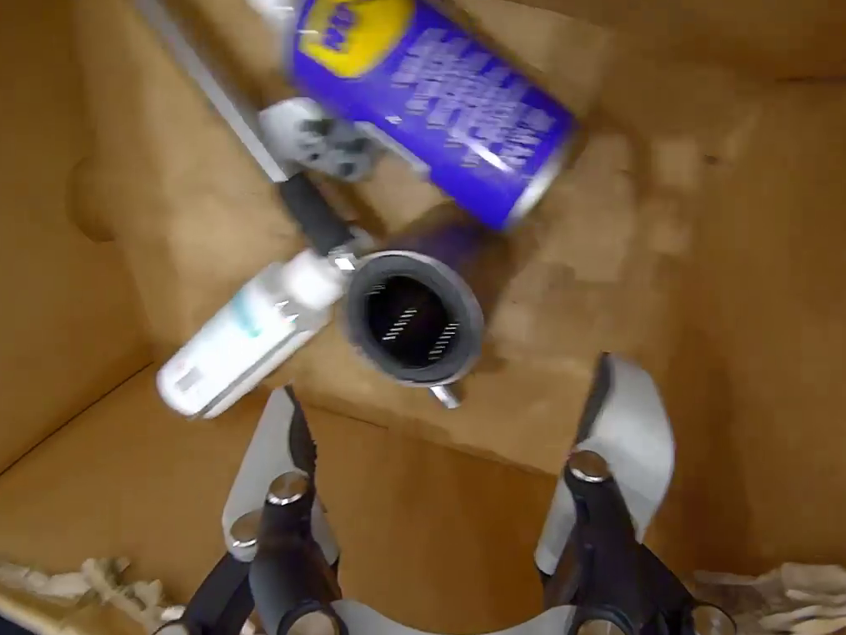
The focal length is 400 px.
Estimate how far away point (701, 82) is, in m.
0.13
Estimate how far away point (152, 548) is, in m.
0.18
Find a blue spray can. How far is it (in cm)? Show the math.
Position in the image: (378, 51)
Opposite edges: (363, 130), (448, 14)
Span in the image = √((448 − 363)² + (130 − 14)²) = 144 px
Actual span ≈ 4.2 cm
Depth = focal length × actual span / span in the image = 400 × 4.2 / 144 = 11.7 cm
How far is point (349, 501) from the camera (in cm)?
22.1
